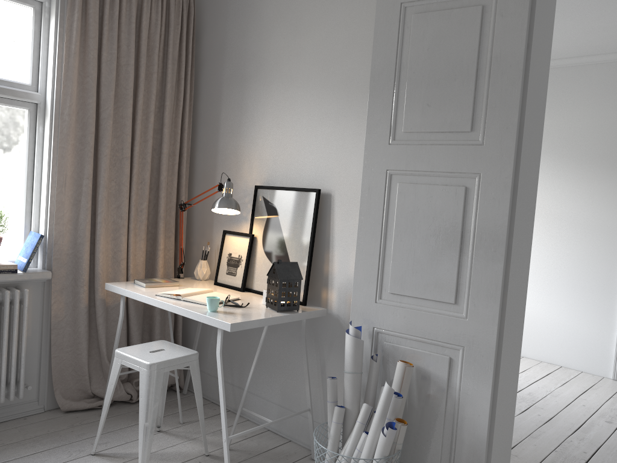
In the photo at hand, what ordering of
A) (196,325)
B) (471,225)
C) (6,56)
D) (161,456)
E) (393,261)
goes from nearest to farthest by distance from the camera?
(471,225) < (393,261) < (161,456) < (6,56) < (196,325)

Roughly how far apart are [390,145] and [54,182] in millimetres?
1902

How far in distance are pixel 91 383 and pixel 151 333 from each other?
447 mm

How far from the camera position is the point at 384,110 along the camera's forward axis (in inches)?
94.8

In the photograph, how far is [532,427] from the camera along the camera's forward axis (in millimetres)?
3405

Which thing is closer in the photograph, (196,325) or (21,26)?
(21,26)

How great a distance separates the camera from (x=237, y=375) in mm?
3268

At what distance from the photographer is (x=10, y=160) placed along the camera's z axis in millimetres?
2954

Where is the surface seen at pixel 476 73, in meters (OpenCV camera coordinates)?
(0.69, -0.64, 2.19)

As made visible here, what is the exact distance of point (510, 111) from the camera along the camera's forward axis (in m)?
2.11

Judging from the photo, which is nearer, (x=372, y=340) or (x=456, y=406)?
(x=456, y=406)

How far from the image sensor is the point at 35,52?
2974mm

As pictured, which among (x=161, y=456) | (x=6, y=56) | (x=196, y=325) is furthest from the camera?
(x=196, y=325)

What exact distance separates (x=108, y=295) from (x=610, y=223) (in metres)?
4.10

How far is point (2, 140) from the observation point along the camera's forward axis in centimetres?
292

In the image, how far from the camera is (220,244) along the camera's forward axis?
3227mm

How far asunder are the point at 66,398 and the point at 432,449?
2.09 metres

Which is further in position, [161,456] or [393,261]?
[161,456]

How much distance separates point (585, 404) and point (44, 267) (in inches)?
149

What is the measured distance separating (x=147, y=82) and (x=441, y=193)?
2019 millimetres

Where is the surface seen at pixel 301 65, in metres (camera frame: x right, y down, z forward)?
(-0.04, -0.90, 2.95)

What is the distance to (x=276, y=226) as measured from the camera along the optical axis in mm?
2974

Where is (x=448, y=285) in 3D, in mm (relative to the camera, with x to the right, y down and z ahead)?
(590, 235, 2250)
